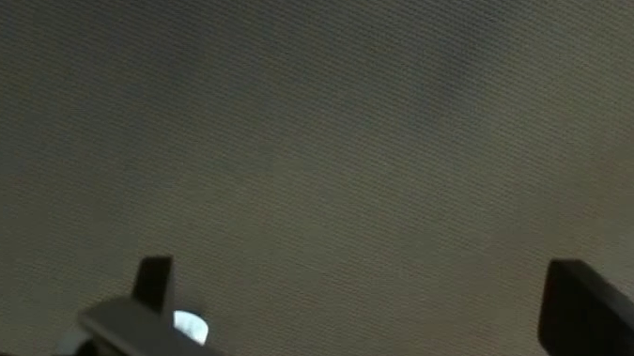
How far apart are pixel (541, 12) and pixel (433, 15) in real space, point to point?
My estimate is 1.6 inches.
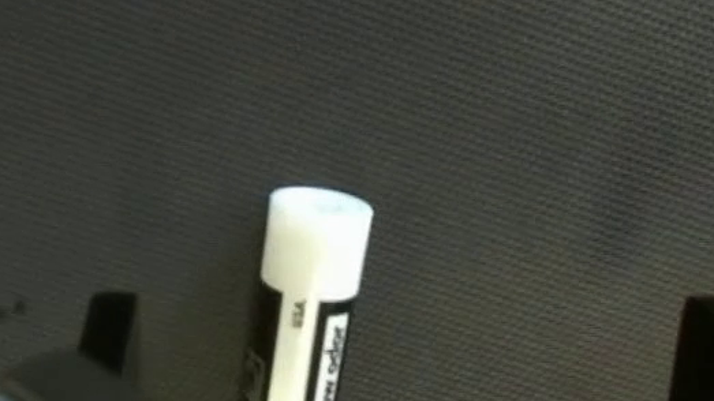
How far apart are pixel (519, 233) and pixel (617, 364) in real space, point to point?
My estimate is 1.5 inches.
